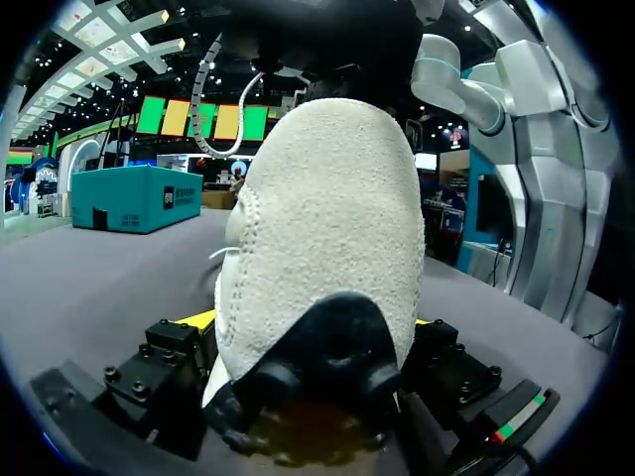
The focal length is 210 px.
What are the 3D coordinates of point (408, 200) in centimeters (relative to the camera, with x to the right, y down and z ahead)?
(3.2, -1.2, 6.3)

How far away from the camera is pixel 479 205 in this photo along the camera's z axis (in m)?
1.00

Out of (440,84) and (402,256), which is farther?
(440,84)

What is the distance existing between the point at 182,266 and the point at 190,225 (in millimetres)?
291

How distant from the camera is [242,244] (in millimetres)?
56

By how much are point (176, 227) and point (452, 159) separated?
468.6 cm

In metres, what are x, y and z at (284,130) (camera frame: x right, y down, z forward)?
(-0.009, -0.036, 0.064)

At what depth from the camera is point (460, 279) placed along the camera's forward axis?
28.1 centimetres

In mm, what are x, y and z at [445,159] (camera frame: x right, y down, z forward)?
(2870, -1657, 3553)

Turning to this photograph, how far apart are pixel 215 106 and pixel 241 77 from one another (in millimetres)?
1056

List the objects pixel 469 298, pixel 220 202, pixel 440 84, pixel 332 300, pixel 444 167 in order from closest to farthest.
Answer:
1. pixel 332 300
2. pixel 469 298
3. pixel 440 84
4. pixel 220 202
5. pixel 444 167

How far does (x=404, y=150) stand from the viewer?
0.07 meters

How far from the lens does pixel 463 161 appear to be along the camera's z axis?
3136 mm

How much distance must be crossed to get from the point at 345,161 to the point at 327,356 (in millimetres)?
56

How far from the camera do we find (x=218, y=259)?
0.27 metres

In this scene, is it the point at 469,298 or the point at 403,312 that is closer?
the point at 403,312

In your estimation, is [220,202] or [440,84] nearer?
[440,84]

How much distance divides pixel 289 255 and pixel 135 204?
441 mm

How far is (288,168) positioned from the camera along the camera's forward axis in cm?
6.1

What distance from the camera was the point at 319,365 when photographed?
4.6cm

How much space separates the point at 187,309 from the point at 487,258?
1.23 m

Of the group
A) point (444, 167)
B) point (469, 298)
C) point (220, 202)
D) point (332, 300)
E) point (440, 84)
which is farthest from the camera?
point (444, 167)

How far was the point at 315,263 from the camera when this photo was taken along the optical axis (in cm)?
5.4
